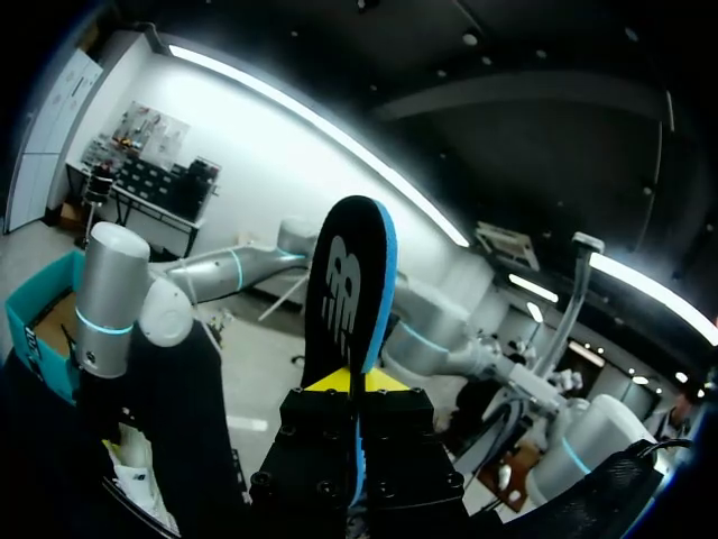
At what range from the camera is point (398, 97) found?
1.998 m

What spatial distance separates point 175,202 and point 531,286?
6260 millimetres

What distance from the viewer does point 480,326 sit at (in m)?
6.188

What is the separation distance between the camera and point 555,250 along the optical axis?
320.8 cm

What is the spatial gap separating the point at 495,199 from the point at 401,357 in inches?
161.92

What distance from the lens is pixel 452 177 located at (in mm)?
3654

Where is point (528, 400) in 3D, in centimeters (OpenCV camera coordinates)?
(47.9, 35.3, 47.6)

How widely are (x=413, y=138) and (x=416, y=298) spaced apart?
3494 millimetres

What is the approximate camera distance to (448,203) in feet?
12.523

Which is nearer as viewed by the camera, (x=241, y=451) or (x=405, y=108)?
(x=241, y=451)

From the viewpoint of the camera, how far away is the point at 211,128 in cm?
205.9

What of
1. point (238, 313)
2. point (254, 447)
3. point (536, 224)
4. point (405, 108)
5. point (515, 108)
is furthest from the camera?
point (536, 224)

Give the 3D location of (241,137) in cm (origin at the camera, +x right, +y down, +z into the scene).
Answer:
(-145.9, -170.5, 230.4)

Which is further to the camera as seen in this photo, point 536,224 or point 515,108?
point 536,224

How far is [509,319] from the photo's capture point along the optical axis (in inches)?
258.44

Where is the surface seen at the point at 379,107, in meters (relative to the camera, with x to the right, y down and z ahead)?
(0.238, -2.013, 2.315)

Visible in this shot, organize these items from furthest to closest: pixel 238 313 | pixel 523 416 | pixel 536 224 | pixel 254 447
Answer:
1. pixel 536 224
2. pixel 238 313
3. pixel 254 447
4. pixel 523 416

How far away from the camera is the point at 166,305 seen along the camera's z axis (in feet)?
0.749

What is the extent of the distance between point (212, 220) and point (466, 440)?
327.3 cm

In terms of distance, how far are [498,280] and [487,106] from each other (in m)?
4.559

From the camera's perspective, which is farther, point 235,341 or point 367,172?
point 367,172

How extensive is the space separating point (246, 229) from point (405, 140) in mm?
2584

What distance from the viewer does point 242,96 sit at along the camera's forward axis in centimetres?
207.7
